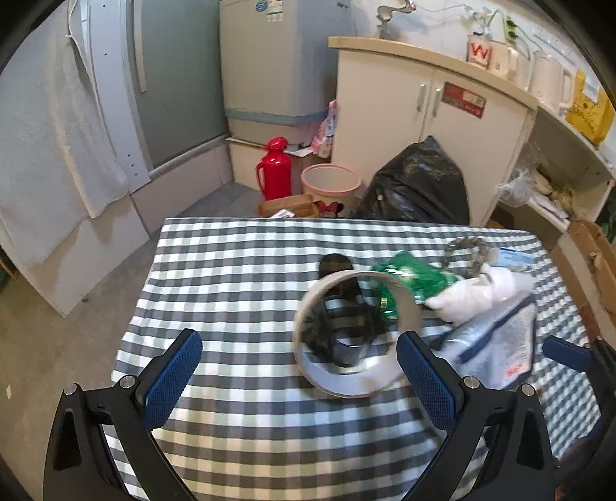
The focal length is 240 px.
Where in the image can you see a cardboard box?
[589, 262]

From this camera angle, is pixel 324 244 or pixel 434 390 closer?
pixel 434 390

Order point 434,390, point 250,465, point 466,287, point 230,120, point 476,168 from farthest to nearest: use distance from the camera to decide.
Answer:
point 230,120
point 476,168
point 466,287
point 250,465
point 434,390

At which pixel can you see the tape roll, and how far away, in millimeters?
[356,332], 172 millimeters

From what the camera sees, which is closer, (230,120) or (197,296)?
(197,296)

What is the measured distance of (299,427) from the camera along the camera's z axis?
13.3 cm

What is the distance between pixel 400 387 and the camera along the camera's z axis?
147 millimetres

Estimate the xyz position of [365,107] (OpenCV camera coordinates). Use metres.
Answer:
(0.244, -0.571, 0.704)

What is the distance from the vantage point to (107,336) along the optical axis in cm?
66.6

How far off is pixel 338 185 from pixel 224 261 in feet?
2.705

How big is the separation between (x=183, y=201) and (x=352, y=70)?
985mm

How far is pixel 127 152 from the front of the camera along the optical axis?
703mm

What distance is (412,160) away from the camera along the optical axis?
647 mm

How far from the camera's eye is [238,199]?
3.867 feet

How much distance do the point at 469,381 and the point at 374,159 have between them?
924 mm

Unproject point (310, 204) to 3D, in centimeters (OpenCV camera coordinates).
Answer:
(3.6, -19.0, 73.1)

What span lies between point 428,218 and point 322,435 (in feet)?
2.375

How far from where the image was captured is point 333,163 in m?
0.961

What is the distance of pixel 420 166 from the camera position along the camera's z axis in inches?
24.94
